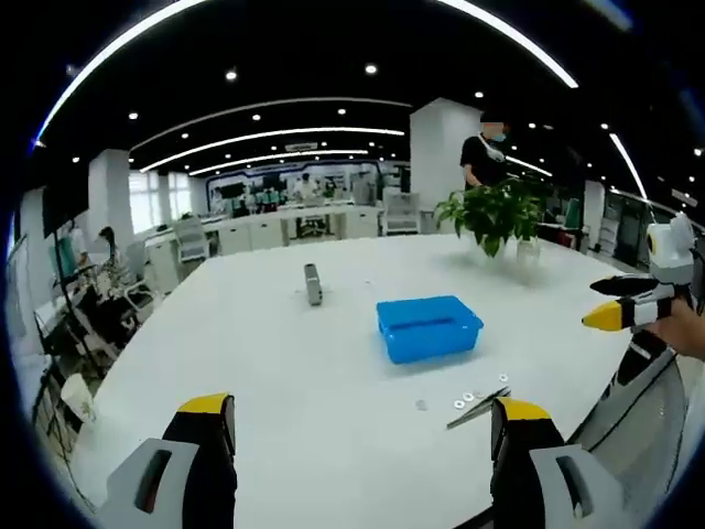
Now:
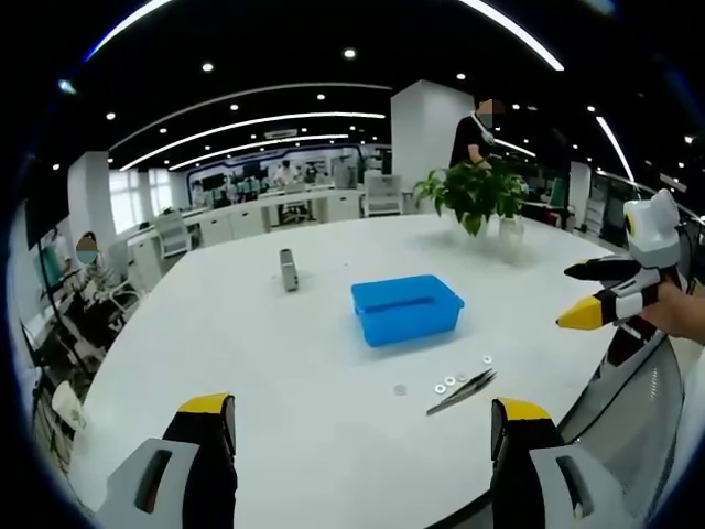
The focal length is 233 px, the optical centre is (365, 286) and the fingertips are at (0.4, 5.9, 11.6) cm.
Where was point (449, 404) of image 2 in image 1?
[467, 419]
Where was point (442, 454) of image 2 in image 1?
[458, 466]
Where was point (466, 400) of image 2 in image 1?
[483, 415]
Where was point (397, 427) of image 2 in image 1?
[414, 441]
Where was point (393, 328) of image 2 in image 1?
[416, 346]
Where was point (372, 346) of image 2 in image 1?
[395, 363]
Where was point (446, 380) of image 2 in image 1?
[465, 396]
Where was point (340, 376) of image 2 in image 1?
[363, 390]
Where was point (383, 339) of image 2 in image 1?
[406, 357]
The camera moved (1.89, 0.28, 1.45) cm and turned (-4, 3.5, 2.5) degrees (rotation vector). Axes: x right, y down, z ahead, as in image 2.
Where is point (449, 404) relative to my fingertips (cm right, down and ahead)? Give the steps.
Same point in image 1: (467, 419)
Lens distortion: too large to triangulate
Estimated depth ≈ 24.8 cm
Right of the camera ≈ 10.4 cm
Down from the camera ≈ 14.5 cm
Offset = (right, down, depth) − fingertips = (10.4, 14.5, 24.8) − (0.4, 5.9, 11.6) = (10.0, 8.6, 13.2) cm
Between the fingers? no
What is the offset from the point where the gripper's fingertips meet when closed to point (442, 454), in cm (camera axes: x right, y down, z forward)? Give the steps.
Same point in image 1: (458, 466)
Lens distortion: too large to triangulate
Estimated depth ≈ 19.0 cm
Right of the camera ≈ 8.2 cm
Down from the camera ≈ 17.8 cm
Offset = (right, down, depth) − fingertips = (8.2, 17.8, 19.0) − (0.4, 5.9, 11.6) = (7.8, 11.9, 7.4) cm
Between the fingers? no
